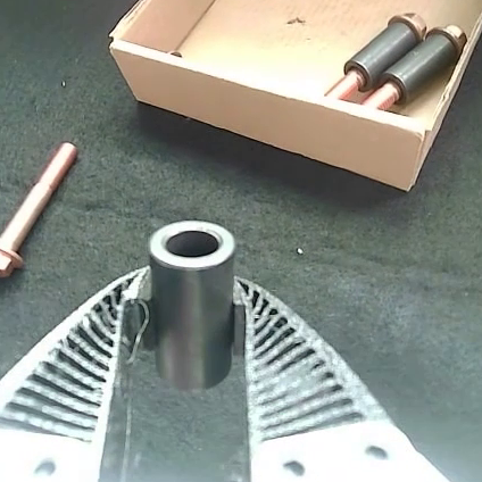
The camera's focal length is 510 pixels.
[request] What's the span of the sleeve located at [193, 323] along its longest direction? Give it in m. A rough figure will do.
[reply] Probably 0.04 meters.
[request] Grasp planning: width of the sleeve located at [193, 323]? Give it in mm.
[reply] Approximately 20 millimeters.
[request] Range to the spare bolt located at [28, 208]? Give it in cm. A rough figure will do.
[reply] I'd say 26 centimeters.
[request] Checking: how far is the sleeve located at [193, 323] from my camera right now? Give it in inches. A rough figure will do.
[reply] About 4 inches from the camera.
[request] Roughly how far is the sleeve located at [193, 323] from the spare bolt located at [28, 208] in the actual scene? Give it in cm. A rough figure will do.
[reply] Around 17 centimeters.
